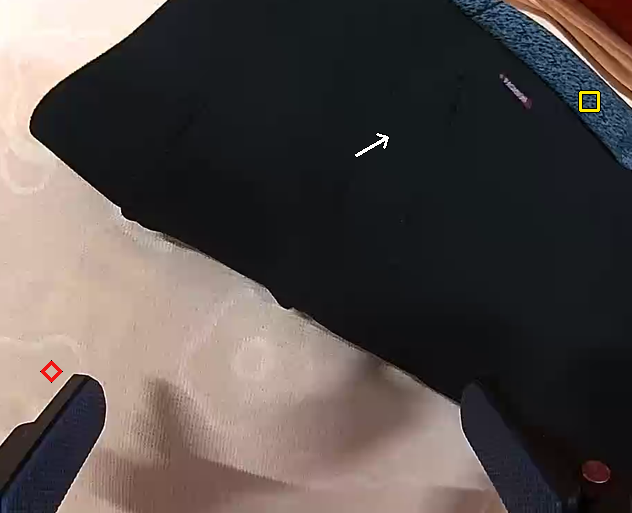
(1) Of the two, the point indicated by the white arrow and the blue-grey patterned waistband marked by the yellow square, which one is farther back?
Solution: The blue-grey patterned waistband marked by the yellow square
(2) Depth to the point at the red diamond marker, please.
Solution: 0.162m
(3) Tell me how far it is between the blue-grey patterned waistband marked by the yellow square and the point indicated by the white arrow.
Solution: 0.171m
